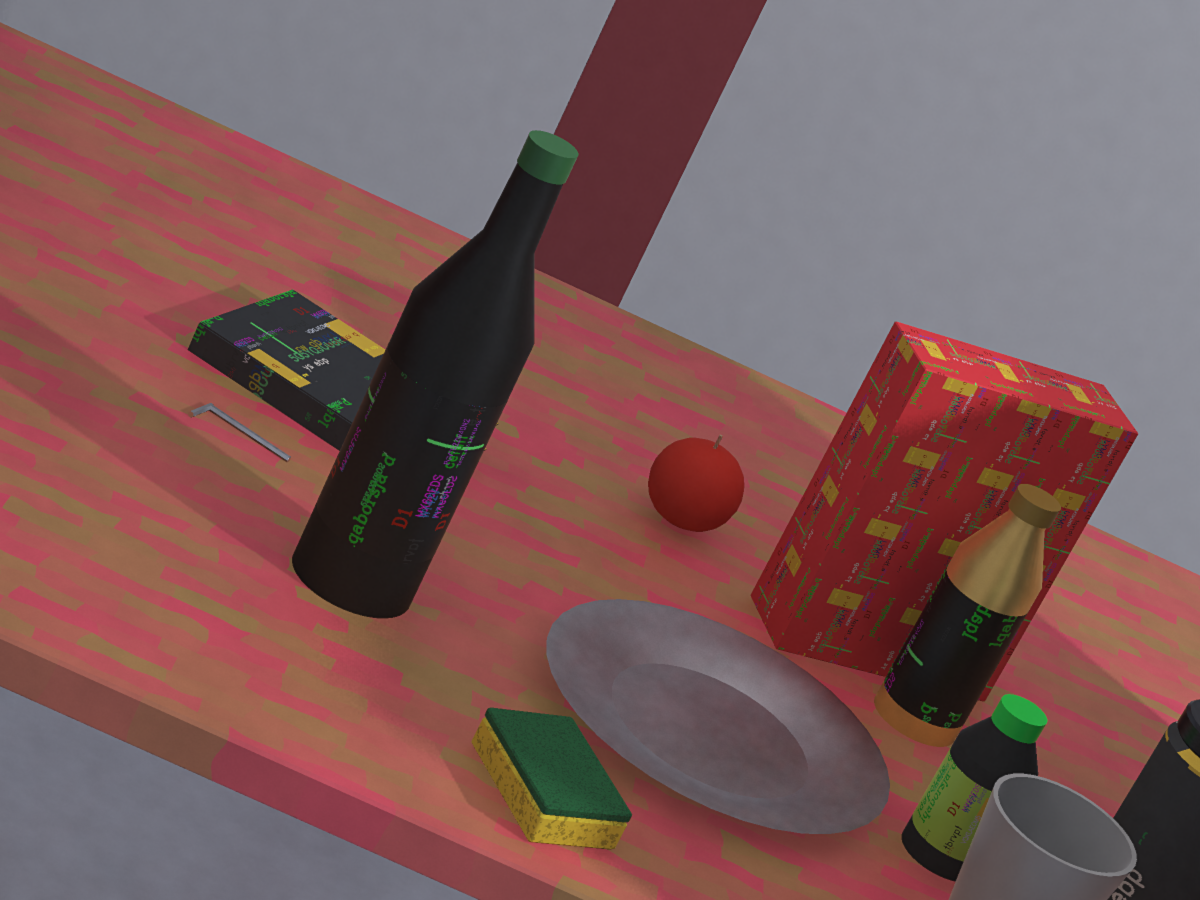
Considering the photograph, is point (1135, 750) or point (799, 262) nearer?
point (1135, 750)

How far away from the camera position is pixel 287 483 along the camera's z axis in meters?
1.960

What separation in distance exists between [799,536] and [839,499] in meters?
0.050

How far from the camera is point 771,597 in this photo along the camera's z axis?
2070 millimetres

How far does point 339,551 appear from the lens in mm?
1843

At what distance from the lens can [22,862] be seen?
3.013 m

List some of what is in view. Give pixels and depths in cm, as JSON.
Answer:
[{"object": "plate", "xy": [718, 716], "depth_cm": 192.8}, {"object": "sponge", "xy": [551, 779], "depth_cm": 173.6}]

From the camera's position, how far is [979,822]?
179.3 cm

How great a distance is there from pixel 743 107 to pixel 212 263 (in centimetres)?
219.2

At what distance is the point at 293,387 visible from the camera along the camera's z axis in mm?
2031

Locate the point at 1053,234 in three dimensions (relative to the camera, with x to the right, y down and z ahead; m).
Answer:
(0.613, -0.291, 4.299)

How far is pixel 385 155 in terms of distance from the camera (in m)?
4.418

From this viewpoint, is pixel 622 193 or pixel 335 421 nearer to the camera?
pixel 335 421

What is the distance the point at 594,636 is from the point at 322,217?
0.538 m

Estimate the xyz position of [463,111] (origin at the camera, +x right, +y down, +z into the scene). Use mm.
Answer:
(-188, -466, 4375)

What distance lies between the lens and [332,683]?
177.8 cm

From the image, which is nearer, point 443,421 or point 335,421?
point 443,421

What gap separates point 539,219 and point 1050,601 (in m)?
0.680
